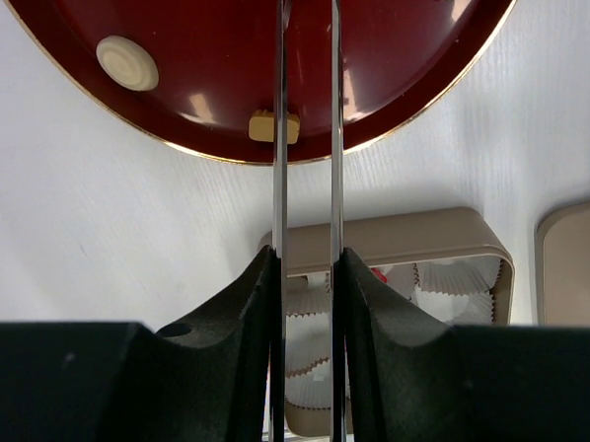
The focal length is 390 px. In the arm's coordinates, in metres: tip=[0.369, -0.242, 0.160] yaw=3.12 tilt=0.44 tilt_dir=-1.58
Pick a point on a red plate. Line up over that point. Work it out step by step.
Red plate: at (202, 23)
Spot straight below the gripper: (310, 160)
Error right in the image ≈ -0.067 m
Error up in the image ≈ 0.082 m
Image right, in the arm's axes = (cos(yaw), sin(yaw)) = (cos(3.12), sin(3.12)) = (-1.000, 0.022)
Image up, in the arm's axes = (-sin(yaw), cos(yaw)) = (-0.022, -1.000)
Move = error right × image right + error up × image up = -0.067 × (-1.000, 0.022) + 0.082 × (-0.022, -1.000) = (0.065, -0.083) m
New position = tip + move = (0.369, -0.242) + (0.065, -0.083) = (0.434, -0.325) m
Length of the move = √(0.065² + (-0.083)²) = 0.105 m
Lined up already (within 0.02 m)? 0.105 ≥ 0.02, so no
